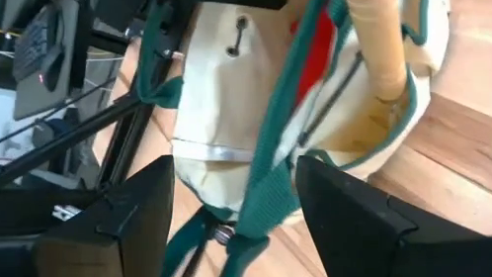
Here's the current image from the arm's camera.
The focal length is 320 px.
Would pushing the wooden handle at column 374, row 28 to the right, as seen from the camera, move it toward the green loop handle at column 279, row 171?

no

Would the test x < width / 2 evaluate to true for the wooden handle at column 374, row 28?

no

